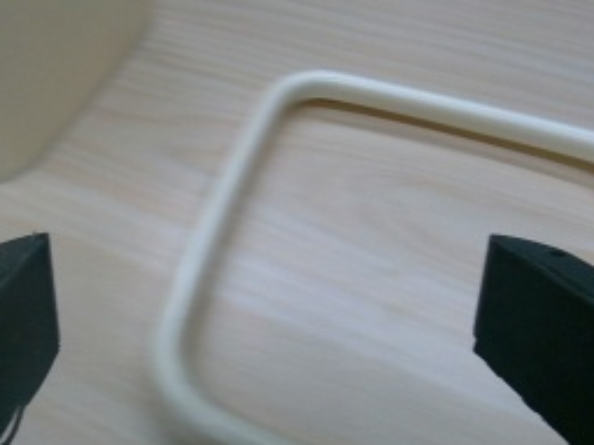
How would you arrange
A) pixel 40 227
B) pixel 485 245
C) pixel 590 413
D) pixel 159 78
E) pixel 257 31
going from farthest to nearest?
pixel 257 31 > pixel 159 78 > pixel 485 245 > pixel 40 227 > pixel 590 413

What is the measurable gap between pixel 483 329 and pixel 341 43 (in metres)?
0.196

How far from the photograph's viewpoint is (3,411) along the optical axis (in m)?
0.067

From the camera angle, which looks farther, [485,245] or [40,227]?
[485,245]

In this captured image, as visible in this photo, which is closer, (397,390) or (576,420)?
(576,420)

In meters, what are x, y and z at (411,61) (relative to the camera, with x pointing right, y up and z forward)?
(0.055, 0.079, 0.258)

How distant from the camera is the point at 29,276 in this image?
0.246ft

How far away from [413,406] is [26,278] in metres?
0.126

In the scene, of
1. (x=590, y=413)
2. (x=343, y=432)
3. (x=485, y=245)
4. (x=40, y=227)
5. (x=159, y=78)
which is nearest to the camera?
(x=590, y=413)

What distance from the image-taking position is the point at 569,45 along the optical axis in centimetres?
27.7

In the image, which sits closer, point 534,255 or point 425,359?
point 534,255

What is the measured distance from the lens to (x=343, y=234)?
0.195m

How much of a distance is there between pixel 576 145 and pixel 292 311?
14.0 centimetres

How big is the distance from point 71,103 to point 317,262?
12.5cm

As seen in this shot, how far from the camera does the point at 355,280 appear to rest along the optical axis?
18.4cm

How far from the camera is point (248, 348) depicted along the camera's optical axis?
0.165m

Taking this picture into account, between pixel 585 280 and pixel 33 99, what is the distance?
0.606ft

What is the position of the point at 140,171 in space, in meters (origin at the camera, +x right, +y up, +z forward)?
(-0.064, 0.021, 0.201)

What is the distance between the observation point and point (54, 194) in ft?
0.621

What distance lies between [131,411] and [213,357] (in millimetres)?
30

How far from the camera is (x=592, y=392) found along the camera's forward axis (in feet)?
0.251

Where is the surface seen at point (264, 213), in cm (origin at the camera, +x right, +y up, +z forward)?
(-1.3, 0.4, 19.6)

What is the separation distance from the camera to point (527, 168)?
22.4cm
